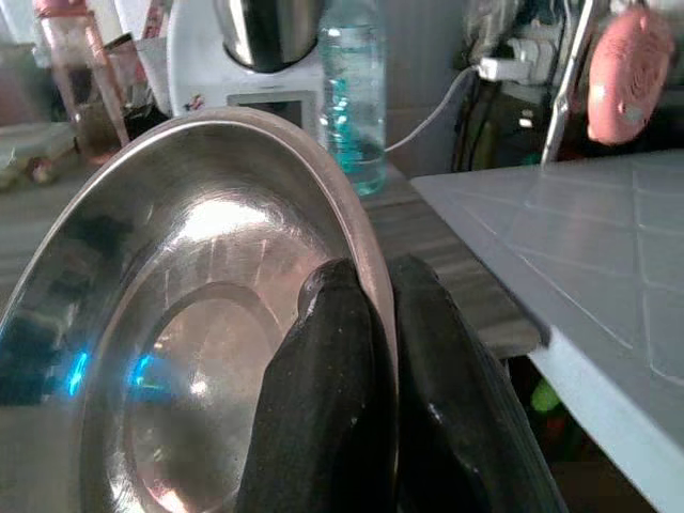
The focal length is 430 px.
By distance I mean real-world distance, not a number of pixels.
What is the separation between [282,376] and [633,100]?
559mm

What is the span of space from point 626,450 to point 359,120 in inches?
13.99

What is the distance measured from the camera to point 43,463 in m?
0.153

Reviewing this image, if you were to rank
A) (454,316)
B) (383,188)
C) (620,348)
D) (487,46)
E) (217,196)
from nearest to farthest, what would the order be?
(454,316), (217,196), (620,348), (383,188), (487,46)

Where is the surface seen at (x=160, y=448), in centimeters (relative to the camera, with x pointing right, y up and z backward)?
(-6.2, -6.9, -14.9)

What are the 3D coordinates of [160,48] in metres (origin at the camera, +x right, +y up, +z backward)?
(-0.297, 0.331, -0.710)

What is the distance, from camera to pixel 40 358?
0.165m

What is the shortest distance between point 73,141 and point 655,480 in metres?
0.757

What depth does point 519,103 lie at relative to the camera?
630 millimetres

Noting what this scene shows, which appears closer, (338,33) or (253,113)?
(253,113)

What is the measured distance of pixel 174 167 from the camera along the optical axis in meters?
0.152

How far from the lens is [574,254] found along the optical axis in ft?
1.163

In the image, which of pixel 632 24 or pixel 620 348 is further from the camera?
pixel 632 24

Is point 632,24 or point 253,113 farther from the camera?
point 632,24

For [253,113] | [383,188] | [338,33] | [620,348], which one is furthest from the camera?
[383,188]

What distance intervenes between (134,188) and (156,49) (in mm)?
667

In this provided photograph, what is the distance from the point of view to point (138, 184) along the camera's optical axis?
159 mm

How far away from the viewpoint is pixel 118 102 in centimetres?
67.7

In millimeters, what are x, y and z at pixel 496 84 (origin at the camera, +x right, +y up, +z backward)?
(252, 268, -701)

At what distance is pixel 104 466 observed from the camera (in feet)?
0.514

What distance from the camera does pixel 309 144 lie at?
0.345ft

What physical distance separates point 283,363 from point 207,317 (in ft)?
0.326

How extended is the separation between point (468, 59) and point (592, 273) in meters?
0.521
